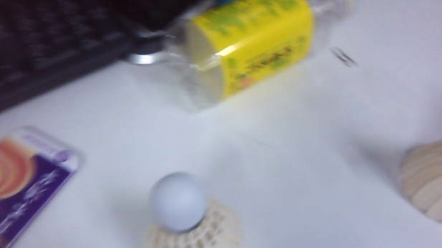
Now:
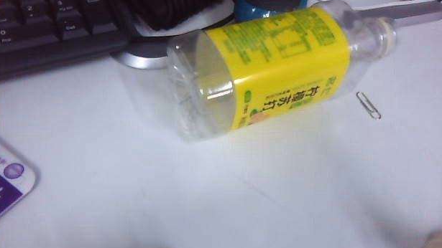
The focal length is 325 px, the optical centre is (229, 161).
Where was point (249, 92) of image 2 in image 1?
[231, 59]
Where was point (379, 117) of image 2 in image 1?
[354, 65]
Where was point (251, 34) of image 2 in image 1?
[227, 14]
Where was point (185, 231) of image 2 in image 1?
[202, 179]
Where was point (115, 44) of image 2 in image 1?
[122, 47]
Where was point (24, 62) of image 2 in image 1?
[57, 73]
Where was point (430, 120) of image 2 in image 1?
[401, 60]
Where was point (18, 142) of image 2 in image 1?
[63, 136]
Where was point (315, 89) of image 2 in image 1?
[288, 48]
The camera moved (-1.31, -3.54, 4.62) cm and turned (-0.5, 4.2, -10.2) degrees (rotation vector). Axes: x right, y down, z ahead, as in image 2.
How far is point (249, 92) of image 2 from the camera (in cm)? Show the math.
Same point in image 1: (231, 59)
Lens distortion: small
Without the rotation = (231, 59) rotated by (0.5, -4.2, 10.2) degrees = (226, 56)
Disparity in y = 56 - 92 = -36 px
Pixels from centre = 56 - 161 = -105 px
Depth = (focal length × move down - pixels from centre × move ahead) / disparity = (325 × (-3.54) - (-105) × 4.62) / (-36) = (-1150.5 - (-485.1)) / (-36) = -665.4 / (-36) = 18.5 cm
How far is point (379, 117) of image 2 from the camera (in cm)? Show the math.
Same point in image 1: (354, 65)
Lens distortion: small
Without the rotation = (354, 65) rotated by (0.5, -4.2, 10.2) degrees = (342, 86)
Disparity in x = 342 - 379 = -37 px
Pixels from centre = 342 - 229 = 113 px
Depth = (focal length × move right - pixels from centre × move ahead) / disparity = (325 × (-1.31) - 113 × 4.62) / (-37) = (-425.75 - 522.06) / (-37) = -947.81 / (-37) = 25.6 cm
